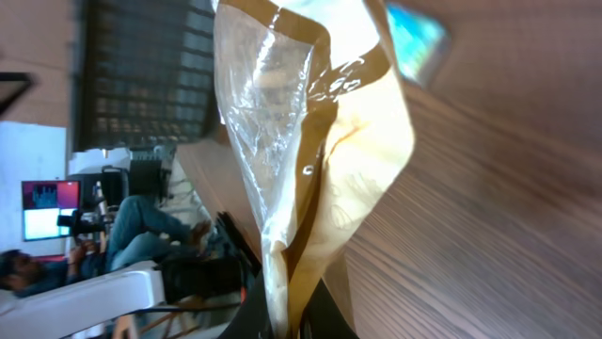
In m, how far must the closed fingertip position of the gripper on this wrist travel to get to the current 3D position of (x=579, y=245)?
0.24

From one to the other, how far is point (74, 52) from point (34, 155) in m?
3.87

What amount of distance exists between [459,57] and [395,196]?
151mm

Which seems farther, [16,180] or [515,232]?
[16,180]

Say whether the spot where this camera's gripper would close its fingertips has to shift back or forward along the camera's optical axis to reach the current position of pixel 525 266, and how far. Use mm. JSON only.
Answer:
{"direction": "forward", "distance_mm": 145}

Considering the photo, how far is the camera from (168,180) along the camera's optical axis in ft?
11.12

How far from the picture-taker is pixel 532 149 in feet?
0.78

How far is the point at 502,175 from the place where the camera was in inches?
10.05

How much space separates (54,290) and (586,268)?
549mm

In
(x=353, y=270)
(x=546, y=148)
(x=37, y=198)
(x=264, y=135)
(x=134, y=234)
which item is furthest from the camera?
(x=37, y=198)

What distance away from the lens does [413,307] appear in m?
0.31

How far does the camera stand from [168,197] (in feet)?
10.61

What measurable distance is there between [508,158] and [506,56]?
0.282ft

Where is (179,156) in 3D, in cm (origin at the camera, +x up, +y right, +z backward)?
(3.6, -37.3, -95.3)

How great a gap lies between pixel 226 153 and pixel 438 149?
1.585 feet

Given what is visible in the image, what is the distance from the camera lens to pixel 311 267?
0.276 feet

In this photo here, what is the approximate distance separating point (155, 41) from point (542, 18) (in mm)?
547

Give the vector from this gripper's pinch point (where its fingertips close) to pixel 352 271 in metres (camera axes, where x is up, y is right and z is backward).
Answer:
(-0.094, 0.068, -0.286)

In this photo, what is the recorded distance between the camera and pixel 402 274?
1.070 ft

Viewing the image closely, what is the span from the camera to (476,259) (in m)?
0.27

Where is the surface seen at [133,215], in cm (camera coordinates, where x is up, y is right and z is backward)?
(-29.1, -102.7, -188.6)

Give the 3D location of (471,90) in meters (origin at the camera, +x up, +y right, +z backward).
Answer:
(0.071, 0.158, -0.276)

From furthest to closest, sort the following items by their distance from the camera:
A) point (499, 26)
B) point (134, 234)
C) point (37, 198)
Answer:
point (37, 198)
point (134, 234)
point (499, 26)

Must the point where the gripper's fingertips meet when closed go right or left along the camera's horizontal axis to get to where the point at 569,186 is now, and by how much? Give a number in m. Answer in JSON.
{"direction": "right", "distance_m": 0.199}

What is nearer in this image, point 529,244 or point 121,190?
point 529,244

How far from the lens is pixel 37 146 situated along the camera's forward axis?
336.5 cm

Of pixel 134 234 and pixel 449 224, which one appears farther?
pixel 134 234
